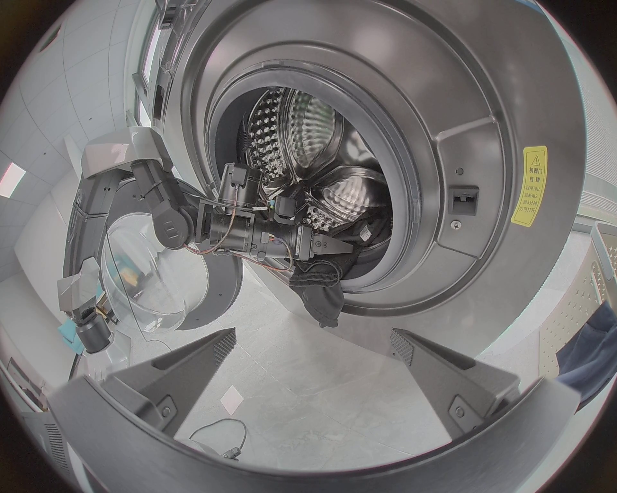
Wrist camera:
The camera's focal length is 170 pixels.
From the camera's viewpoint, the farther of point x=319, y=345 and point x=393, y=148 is point x=319, y=345.
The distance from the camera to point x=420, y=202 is 11.1cm.
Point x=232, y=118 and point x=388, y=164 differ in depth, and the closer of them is point x=388, y=164.
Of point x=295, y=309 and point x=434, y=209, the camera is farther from point x=295, y=309.
